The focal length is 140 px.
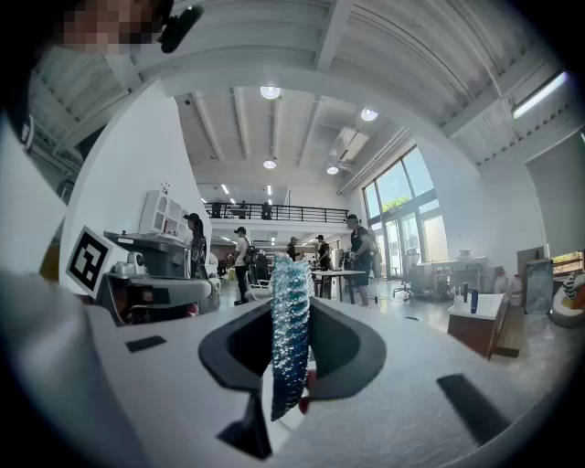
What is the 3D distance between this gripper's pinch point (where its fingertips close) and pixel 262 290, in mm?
2343

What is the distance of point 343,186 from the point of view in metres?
6.89

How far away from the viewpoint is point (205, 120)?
355.3 cm

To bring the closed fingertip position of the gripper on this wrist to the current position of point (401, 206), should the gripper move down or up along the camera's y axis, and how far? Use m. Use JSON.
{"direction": "up", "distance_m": 0.839}

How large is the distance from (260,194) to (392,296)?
6.49 metres

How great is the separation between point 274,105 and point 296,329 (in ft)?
18.22

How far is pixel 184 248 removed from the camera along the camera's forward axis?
0.97 metres

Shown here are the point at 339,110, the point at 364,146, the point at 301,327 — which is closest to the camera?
the point at 301,327

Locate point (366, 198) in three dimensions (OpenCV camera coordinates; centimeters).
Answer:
(345.8, -141.5, 615.0)

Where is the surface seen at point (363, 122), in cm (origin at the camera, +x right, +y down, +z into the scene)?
(239.7, -371.6, 379.2)

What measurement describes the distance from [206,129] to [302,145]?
394.4 centimetres

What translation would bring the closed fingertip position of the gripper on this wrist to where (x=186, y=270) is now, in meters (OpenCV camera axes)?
(-0.956, 0.324, 0.900)

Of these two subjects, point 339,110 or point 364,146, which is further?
point 364,146

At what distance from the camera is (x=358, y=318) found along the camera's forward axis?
0.06 meters

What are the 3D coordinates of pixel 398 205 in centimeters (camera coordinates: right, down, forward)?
(383.5, -84.3, 435.6)

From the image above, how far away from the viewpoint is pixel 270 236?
20.485ft

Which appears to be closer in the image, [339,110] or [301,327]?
[301,327]

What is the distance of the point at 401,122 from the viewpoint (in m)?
2.93

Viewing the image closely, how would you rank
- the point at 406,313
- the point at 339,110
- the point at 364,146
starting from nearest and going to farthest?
the point at 406,313
the point at 339,110
the point at 364,146

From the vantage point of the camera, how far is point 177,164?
219.3cm

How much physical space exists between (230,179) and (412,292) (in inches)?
300.66

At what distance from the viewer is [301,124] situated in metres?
4.58

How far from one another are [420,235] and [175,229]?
6.33 meters

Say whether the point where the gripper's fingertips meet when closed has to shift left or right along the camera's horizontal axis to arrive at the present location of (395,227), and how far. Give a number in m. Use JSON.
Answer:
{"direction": "right", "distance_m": 3.774}

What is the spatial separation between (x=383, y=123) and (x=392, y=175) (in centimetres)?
199.3

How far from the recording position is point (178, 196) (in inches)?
90.06

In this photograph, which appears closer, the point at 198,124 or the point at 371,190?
the point at 198,124
